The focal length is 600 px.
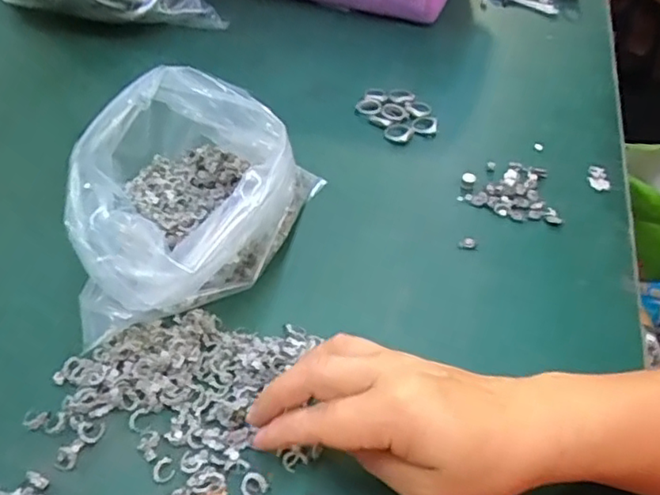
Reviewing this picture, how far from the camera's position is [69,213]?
1.096 feet

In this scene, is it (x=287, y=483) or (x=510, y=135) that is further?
(x=510, y=135)

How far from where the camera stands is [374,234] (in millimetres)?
454

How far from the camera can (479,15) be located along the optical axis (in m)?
0.65

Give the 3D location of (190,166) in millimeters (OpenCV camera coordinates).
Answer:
(-99, -58, 428)

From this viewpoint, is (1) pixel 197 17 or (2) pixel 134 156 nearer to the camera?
(2) pixel 134 156

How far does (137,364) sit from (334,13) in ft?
1.50

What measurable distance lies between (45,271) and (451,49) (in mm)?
439

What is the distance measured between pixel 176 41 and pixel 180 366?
15.07 inches

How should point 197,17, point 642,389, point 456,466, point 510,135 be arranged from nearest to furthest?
point 456,466 → point 642,389 → point 510,135 → point 197,17

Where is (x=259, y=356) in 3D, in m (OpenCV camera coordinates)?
(-0.041, 0.064, 0.354)

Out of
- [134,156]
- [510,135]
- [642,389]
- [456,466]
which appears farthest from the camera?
[510,135]

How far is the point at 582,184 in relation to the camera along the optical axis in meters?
0.47

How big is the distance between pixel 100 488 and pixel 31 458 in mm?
42

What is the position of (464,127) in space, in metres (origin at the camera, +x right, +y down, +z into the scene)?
(0.118, -0.105, 0.529)

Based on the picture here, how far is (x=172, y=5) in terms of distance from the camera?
603mm

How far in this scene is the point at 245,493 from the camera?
309 mm

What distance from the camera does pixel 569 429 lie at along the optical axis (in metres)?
0.27

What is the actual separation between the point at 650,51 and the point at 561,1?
10.38 inches

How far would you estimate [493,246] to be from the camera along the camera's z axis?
0.43 m

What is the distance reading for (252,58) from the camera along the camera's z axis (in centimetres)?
59.4

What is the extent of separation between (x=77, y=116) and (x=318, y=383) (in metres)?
0.38
